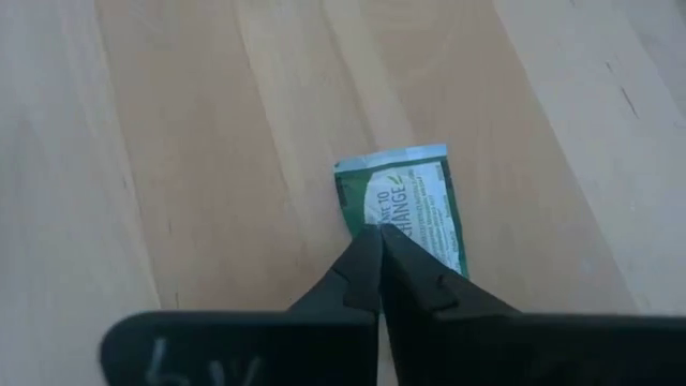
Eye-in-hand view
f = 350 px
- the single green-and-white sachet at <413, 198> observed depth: 11 cm.
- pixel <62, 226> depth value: 10 cm.
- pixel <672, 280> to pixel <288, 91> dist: 14 cm.
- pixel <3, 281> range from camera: 10 cm.
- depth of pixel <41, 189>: 11 cm.
